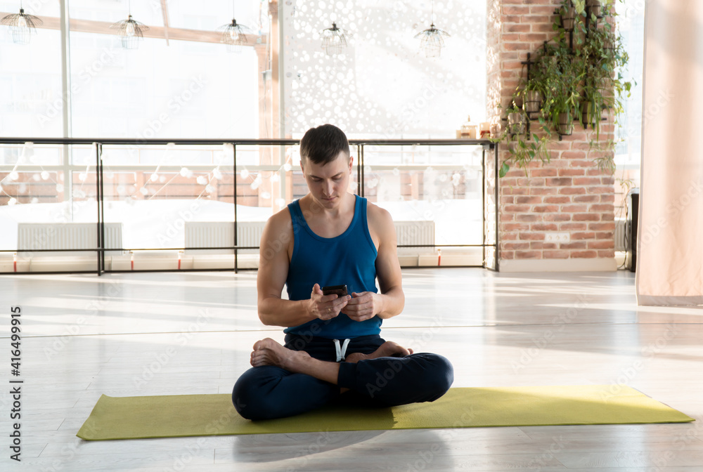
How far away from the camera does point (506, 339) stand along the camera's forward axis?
2.76m

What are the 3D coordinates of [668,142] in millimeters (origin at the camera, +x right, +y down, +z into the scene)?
(1710, -507, 3461)

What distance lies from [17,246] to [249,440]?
14.0 feet

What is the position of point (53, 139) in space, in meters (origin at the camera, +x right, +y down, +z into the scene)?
(-2.29, -0.74, 4.93)

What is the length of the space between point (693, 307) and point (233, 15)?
4.41 m

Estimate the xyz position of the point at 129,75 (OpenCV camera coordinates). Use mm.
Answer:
(-1954, -1411, 5629)

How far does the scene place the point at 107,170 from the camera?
5.21m

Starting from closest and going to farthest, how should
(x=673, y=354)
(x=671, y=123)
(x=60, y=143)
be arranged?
(x=673, y=354)
(x=671, y=123)
(x=60, y=143)

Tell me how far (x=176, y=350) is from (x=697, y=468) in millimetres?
1890

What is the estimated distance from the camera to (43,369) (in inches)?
90.0

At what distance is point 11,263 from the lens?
17.1 ft

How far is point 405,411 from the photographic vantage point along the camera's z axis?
178 cm

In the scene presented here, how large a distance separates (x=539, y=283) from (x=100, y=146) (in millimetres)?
3546

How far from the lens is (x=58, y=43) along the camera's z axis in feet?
18.2

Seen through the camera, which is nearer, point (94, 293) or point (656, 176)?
point (656, 176)

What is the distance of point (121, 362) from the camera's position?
2.40m

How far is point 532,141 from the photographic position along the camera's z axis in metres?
5.21

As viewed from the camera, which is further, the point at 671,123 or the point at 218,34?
the point at 218,34

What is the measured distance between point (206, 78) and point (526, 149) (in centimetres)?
287

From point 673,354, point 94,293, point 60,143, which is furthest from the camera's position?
point 60,143

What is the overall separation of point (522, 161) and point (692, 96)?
1.86 meters

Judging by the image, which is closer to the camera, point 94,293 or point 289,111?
point 94,293

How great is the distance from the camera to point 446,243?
18.1 ft
